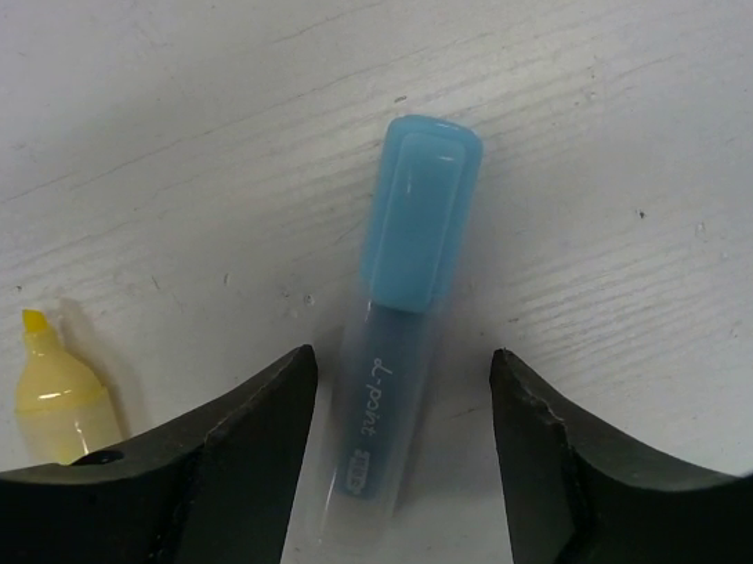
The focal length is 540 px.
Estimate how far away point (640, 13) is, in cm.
13.1
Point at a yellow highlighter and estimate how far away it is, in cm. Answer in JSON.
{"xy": [55, 401], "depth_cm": 14.1}
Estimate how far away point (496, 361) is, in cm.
14.3
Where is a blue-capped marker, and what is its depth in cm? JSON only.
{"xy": [398, 296], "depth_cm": 13.0}
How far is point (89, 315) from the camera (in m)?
0.148
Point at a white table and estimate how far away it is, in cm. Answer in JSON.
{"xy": [676, 173], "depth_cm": 13.9}
